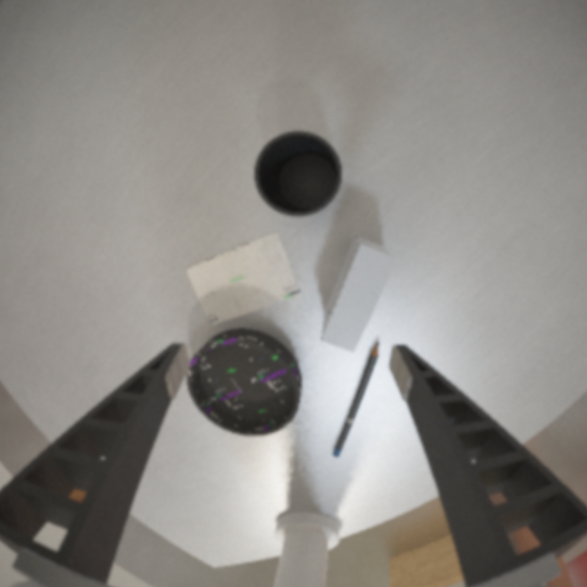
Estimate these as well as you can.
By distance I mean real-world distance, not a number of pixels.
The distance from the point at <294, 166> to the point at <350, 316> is 4 inches.
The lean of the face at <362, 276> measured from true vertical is 90 degrees.
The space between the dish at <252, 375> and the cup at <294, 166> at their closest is 4 inches.
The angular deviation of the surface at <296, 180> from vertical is 90 degrees.
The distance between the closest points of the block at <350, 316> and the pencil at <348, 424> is 1 inch.
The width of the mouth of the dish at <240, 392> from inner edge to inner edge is 4 inches.
